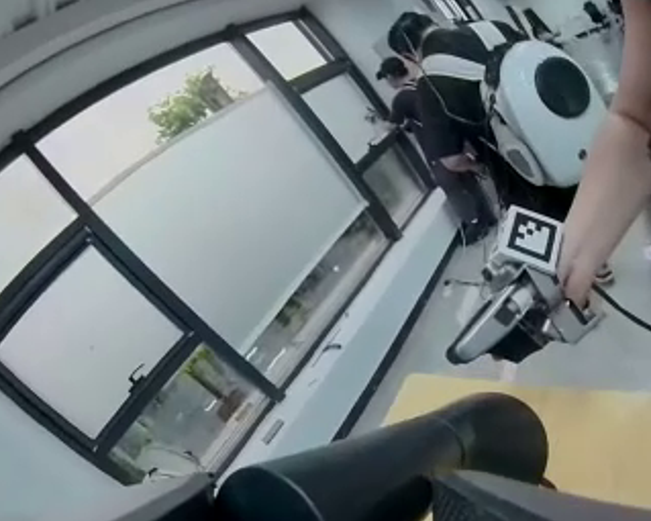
**Question:** In this picture, how far from the camera is the surface at x=270, y=76?
**Answer:** 2.20 meters.

**Question:** In this picture, how far from the camera is the surface at x=276, y=413?
**Answer:** 1.65 meters.

**Question:** In this picture, how far from the camera is the surface at x=574, y=438?
**Answer:** 0.38 meters.

**Question:** In this picture, how far from the camera is the surface at x=594, y=342?
**Answer:** 1.35 meters.

**Question:** In this picture, how far from the camera is the surface at x=96, y=323?
**Answer:** 1.35 meters.

